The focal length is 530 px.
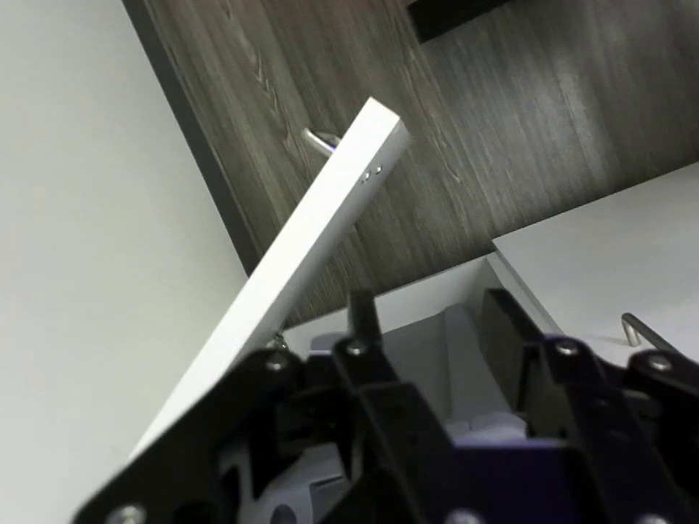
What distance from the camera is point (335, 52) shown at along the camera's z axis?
101.6 centimetres

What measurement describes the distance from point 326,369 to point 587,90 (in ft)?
3.31

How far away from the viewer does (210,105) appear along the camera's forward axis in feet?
3.53

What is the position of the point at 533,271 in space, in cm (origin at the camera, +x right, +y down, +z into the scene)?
(24.7, 1.2, 73.2)

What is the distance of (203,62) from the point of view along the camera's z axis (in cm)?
105.8

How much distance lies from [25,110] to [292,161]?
51.9cm

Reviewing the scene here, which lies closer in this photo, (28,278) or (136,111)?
(28,278)

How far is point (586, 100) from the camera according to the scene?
38.54 inches

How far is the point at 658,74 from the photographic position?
95.6 centimetres

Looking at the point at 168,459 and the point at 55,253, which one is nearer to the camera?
the point at 168,459

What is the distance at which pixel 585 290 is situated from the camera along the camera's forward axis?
59.1 centimetres

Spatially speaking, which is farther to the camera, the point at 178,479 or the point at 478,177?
the point at 478,177

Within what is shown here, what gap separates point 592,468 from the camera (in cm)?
8.1

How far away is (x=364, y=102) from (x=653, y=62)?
1.666 ft

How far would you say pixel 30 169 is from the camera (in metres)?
0.60

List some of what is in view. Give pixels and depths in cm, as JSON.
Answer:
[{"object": "wall", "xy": [4, 255], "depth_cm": 51.9}]

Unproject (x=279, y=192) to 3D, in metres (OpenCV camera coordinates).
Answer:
(-0.145, -0.143, 1.091)

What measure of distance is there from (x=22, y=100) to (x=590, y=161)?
0.91 m
